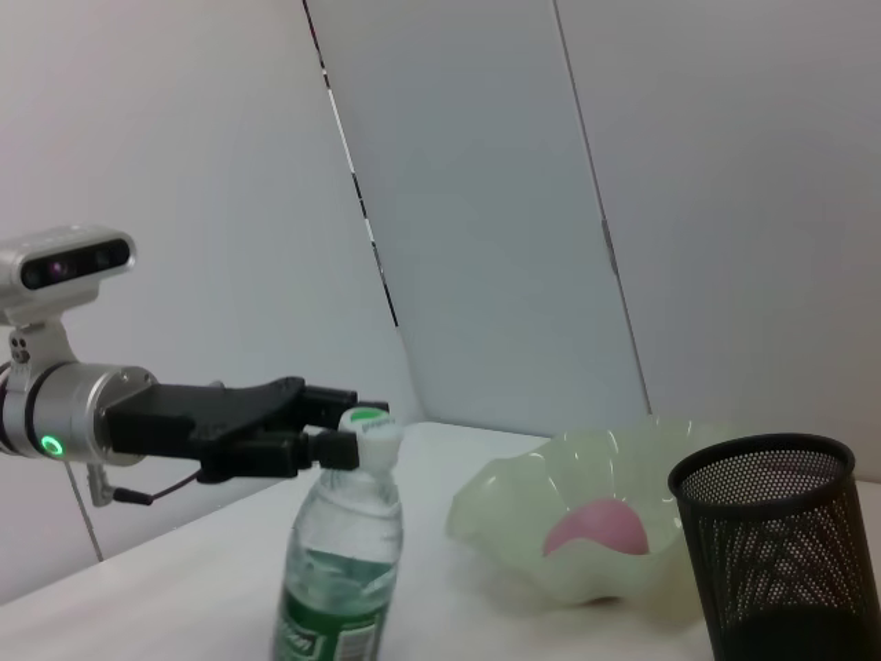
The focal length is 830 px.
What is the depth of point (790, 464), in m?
0.418
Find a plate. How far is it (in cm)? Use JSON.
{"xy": [511, 517], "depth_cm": 60.7}
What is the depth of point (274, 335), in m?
0.973
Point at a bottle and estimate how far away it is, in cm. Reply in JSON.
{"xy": [337, 572], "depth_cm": 43.4}
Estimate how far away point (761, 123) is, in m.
0.560
